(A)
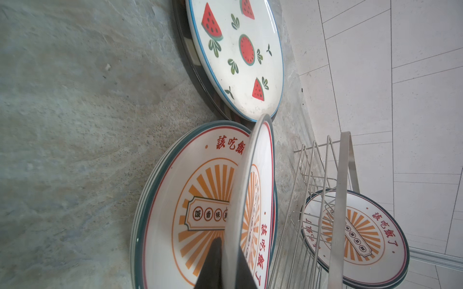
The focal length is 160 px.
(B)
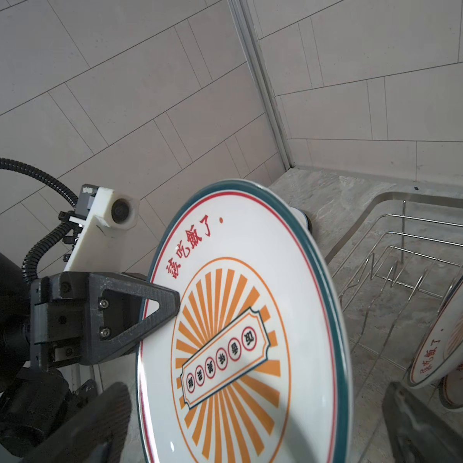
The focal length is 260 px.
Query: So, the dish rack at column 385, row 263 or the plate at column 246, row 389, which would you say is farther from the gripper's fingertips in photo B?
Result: The dish rack
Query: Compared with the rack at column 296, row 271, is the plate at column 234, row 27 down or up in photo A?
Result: Up
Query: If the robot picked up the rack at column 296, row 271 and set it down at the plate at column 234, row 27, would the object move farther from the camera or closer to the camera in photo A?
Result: Closer
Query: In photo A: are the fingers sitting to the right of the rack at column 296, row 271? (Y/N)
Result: N
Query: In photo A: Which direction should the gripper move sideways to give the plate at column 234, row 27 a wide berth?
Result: Left
